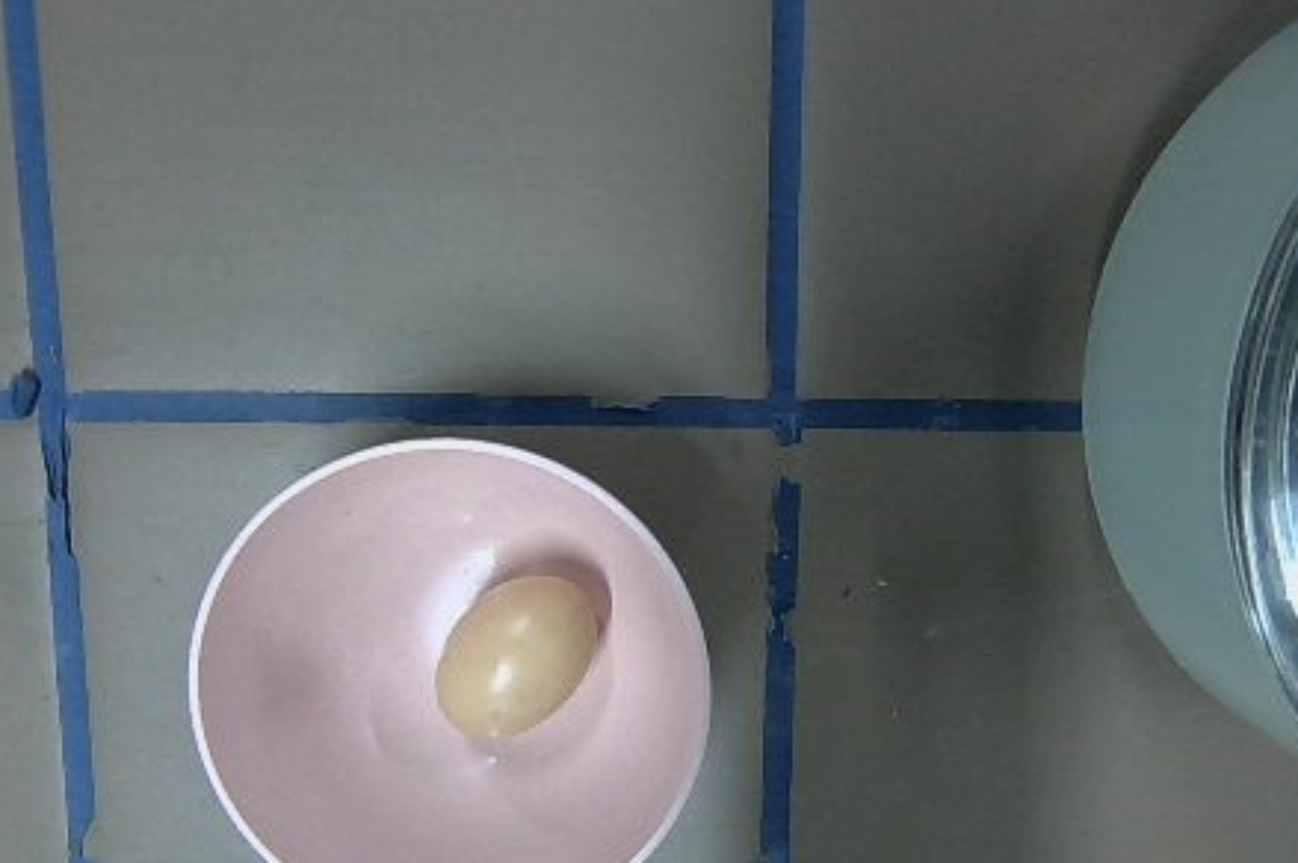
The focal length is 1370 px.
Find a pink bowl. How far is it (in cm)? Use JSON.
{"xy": [430, 834], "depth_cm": 42.3}
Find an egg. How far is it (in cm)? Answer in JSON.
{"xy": [515, 657], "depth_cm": 41.9}
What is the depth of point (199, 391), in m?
0.442
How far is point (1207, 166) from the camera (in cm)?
35.7
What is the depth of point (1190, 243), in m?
0.351
